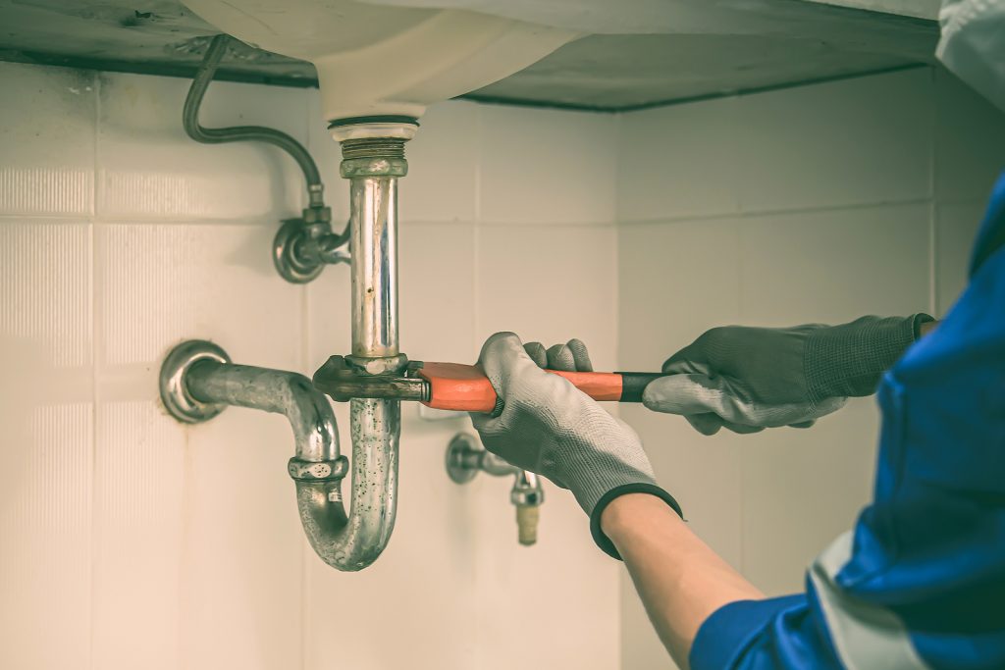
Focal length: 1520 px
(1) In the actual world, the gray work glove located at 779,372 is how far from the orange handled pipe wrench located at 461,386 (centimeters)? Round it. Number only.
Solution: 23
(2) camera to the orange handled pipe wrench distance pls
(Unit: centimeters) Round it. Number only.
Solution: 103
